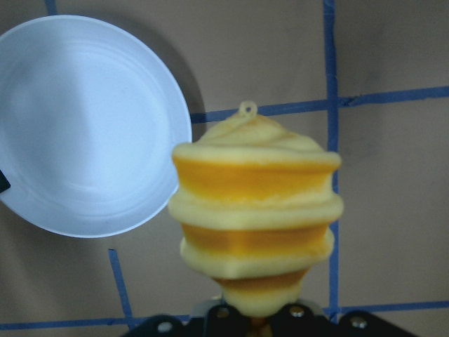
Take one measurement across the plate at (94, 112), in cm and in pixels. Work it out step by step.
True size ≈ 20.5 cm
Opposite edges: (95, 19), (95, 236)
Size in pixels = 236 - 19 = 217 px
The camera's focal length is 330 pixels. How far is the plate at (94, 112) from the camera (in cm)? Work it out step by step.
Depth = focal length × true size / size in pixels = 330 × 20.5 / 217 = 31.2 cm
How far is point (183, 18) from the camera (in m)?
0.289
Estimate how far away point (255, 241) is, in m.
0.103
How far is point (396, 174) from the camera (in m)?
0.326
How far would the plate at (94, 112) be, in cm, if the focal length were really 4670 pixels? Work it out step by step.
Depth = focal length × true size / size in pixels = 4670 × 20.5 / 217 = 441.2 cm
